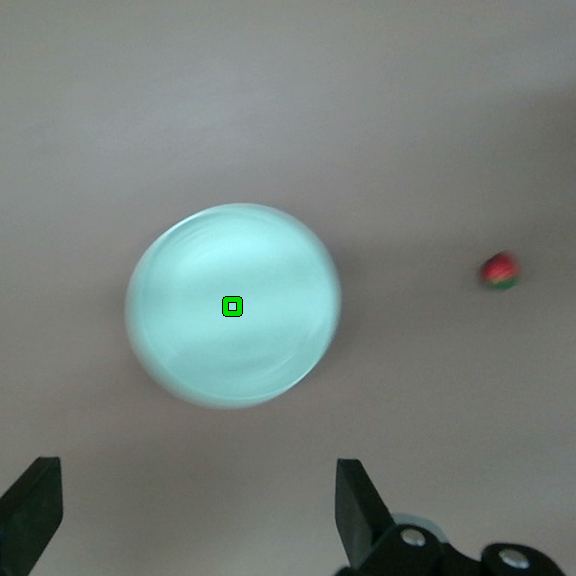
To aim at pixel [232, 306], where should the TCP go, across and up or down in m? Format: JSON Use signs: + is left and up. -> {"left_m": -0.013, "up_m": 0.022}
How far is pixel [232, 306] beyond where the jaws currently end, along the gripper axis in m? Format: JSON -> {"estimate_m": 0.309}
